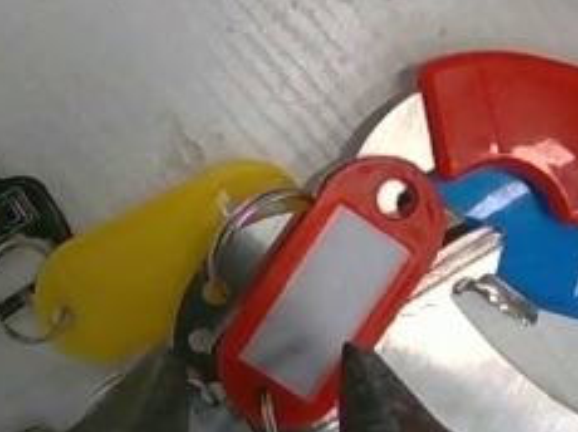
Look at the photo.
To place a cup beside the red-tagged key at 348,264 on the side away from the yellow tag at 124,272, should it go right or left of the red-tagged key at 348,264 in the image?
right
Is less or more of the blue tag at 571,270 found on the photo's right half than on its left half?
more
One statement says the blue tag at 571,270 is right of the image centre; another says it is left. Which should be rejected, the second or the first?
the second
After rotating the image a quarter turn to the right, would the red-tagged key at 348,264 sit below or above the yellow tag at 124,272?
below
